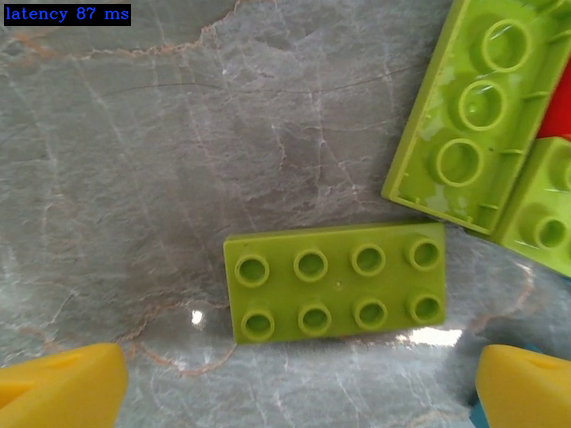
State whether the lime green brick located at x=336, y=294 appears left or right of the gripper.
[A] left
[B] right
[B] right
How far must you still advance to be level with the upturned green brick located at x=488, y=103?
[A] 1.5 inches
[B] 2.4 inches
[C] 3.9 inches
[A] 1.5 inches
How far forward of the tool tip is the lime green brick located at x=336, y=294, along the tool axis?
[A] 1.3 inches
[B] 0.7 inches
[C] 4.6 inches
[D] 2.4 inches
[B] 0.7 inches
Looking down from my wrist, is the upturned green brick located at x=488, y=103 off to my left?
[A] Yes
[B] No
[B] No
